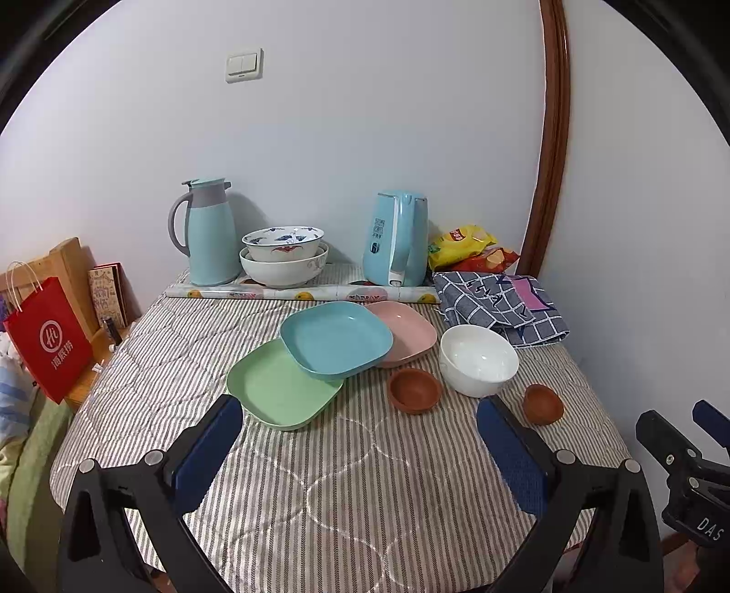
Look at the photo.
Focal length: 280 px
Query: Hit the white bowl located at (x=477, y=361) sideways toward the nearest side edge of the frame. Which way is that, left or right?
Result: right
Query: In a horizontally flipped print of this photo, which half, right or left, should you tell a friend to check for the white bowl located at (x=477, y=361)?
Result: left
